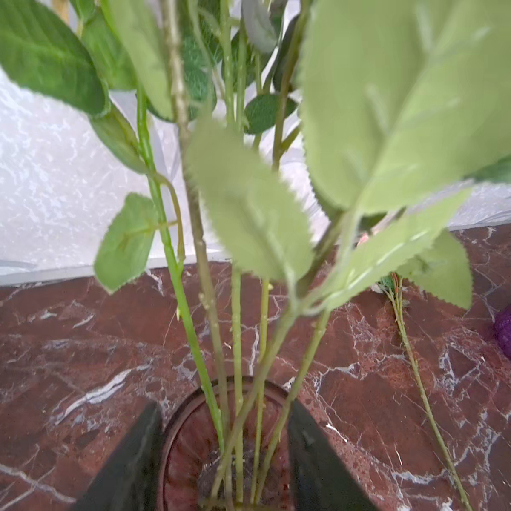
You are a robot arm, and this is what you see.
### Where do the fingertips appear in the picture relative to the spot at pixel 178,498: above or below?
Above

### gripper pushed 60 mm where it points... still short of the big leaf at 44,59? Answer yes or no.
No

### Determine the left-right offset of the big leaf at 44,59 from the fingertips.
Left 2.2 in

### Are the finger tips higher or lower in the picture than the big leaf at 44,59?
Lower

